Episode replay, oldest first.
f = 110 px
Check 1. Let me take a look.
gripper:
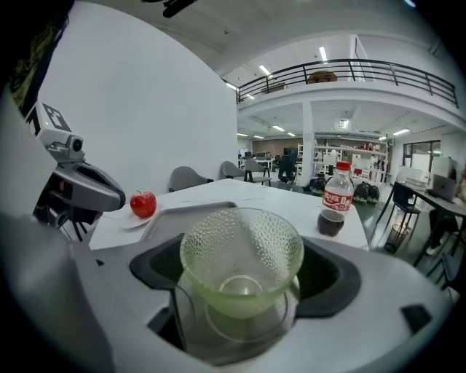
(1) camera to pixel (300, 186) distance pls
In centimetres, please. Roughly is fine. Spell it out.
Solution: two hundred seventy-five centimetres
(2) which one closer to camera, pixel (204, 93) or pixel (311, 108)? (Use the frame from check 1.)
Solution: pixel (204, 93)
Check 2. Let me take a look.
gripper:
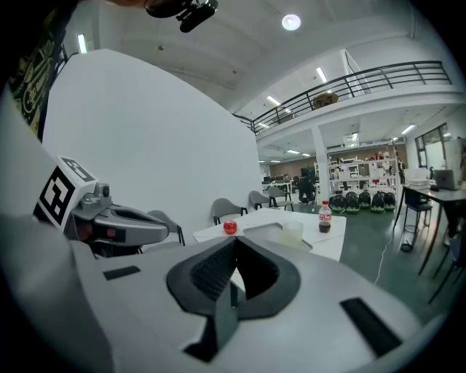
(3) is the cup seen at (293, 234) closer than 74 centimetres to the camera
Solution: yes
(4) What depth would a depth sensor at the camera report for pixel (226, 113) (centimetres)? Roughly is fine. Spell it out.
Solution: one hundred eighty-one centimetres
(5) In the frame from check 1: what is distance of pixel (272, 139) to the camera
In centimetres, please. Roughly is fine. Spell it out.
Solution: five hundred eighty-seven centimetres
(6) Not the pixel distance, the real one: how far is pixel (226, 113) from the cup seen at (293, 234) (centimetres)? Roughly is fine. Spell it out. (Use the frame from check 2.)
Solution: two hundred twelve centimetres
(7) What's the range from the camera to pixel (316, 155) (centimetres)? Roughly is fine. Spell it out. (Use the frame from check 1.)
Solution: two hundred fifty-seven centimetres
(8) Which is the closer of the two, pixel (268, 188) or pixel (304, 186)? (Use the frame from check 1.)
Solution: pixel (268, 188)
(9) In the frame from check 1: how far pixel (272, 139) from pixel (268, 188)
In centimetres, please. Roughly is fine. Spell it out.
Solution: six hundred twenty-three centimetres
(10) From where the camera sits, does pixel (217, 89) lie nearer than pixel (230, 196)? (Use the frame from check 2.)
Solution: no
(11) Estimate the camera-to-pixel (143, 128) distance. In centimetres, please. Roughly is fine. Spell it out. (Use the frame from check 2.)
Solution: one hundred three centimetres
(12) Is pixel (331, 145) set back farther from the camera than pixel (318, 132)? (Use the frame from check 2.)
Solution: yes
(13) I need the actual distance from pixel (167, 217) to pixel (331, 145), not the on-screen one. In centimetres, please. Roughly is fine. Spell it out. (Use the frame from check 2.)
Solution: seven hundred thirteen centimetres
